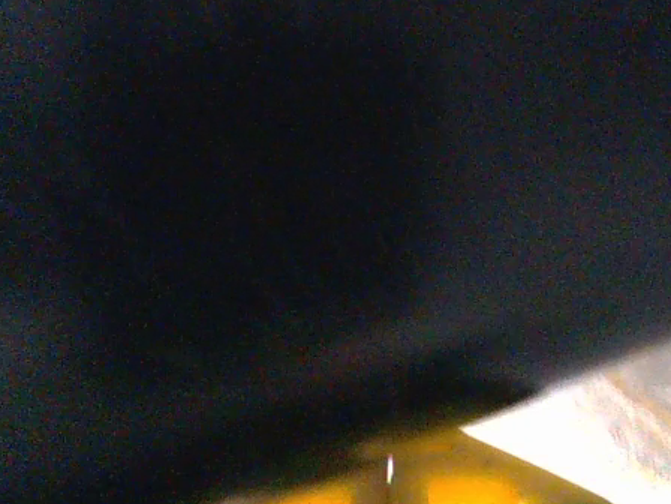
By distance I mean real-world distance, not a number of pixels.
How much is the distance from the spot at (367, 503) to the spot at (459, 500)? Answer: roughly 1.3 centimetres
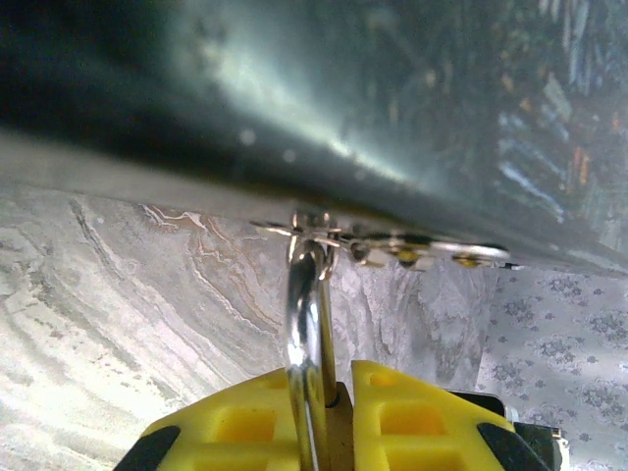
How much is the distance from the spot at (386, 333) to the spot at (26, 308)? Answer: roughly 22.7 centimetres
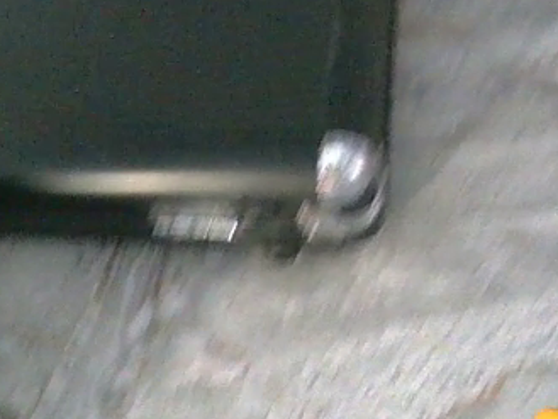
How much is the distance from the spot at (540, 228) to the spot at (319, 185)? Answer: roughly 9.3 centimetres
